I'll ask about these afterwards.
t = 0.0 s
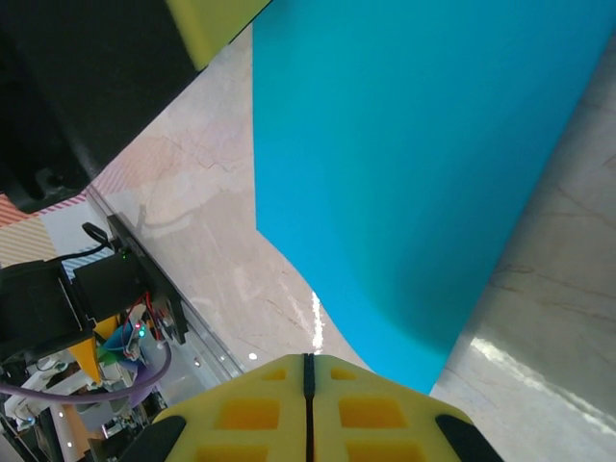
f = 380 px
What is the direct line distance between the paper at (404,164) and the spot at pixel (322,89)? 3.3 centimeters
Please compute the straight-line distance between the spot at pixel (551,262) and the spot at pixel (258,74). 10.1 centimeters
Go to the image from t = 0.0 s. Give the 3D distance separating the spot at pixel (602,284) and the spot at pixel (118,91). 10.2 centimeters
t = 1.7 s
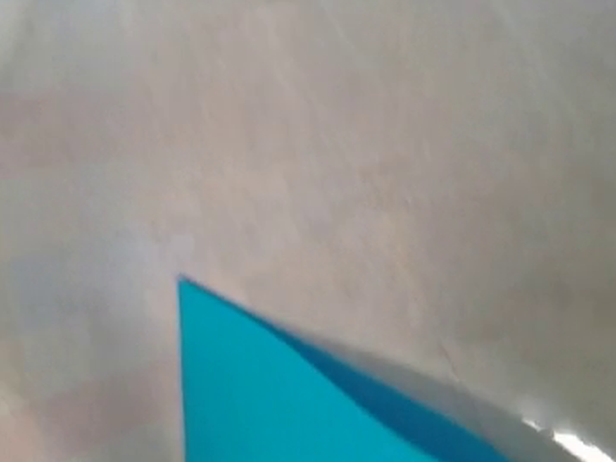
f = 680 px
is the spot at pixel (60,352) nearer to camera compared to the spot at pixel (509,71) no
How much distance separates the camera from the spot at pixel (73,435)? 23.5 centimeters
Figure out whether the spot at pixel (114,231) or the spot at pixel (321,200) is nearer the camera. the spot at pixel (321,200)
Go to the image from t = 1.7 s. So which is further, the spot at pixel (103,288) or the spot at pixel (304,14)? the spot at pixel (103,288)
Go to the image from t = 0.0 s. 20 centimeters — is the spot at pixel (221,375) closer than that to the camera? no
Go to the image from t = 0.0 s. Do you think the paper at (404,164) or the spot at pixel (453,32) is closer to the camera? the spot at pixel (453,32)
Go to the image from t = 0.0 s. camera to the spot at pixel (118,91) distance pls 8.0 centimeters
